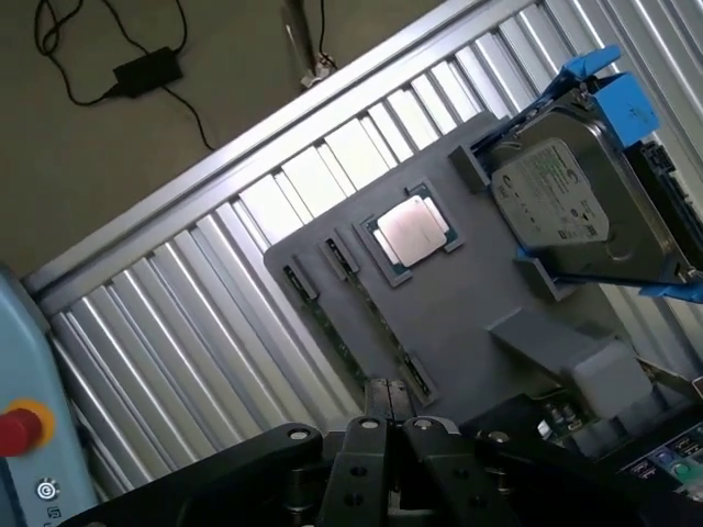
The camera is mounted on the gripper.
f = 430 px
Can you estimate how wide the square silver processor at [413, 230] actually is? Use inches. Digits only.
1.9
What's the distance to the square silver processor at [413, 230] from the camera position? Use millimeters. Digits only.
314
